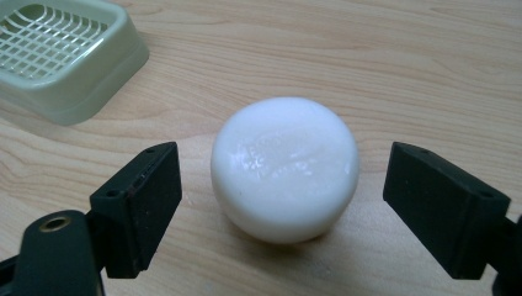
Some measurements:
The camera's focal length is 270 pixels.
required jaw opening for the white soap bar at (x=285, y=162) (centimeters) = 6.0
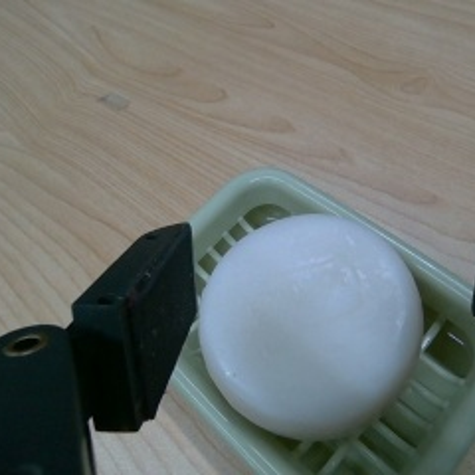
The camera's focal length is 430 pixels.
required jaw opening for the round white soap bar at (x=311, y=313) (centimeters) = 6.2
